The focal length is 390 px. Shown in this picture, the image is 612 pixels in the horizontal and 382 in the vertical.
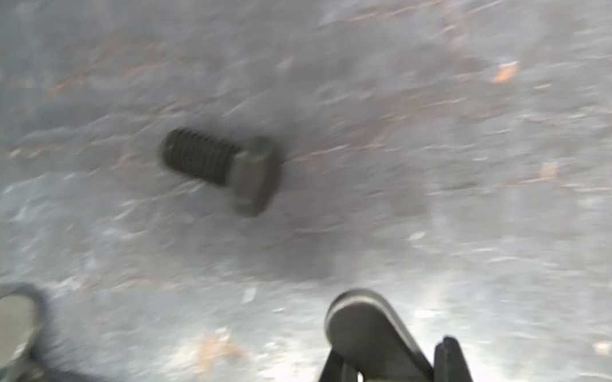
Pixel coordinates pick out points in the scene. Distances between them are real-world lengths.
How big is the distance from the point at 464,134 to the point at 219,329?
10.9 cm

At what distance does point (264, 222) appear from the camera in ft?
0.47

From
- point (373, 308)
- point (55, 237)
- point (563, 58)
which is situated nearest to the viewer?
point (373, 308)

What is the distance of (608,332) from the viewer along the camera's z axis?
0.460 feet

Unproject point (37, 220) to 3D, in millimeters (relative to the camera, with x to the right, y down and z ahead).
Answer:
(-83, 7, 149)

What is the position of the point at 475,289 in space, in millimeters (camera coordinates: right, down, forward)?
(66, 36, 142)

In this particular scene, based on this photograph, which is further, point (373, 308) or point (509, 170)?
point (509, 170)

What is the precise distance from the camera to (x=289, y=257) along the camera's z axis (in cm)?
14.5

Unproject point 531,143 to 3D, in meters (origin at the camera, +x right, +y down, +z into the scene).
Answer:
(0.086, -0.017, 0.132)

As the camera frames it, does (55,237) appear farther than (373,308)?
Yes

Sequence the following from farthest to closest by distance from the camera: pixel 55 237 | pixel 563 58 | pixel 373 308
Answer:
1. pixel 55 237
2. pixel 563 58
3. pixel 373 308

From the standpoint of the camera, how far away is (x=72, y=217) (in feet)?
0.49

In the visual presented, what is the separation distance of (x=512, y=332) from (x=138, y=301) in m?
0.14

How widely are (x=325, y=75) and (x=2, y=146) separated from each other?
10.4 centimetres

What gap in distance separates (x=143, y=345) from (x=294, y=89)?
9.6 cm

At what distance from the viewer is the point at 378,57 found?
13.2 centimetres

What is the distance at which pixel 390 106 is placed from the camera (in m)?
0.13

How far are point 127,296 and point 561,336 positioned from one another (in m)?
0.16

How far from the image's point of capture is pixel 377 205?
5.50 inches

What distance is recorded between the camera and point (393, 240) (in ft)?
0.46

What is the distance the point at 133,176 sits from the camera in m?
0.14

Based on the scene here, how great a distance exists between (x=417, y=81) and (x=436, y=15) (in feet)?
0.08

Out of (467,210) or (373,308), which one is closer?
(373,308)
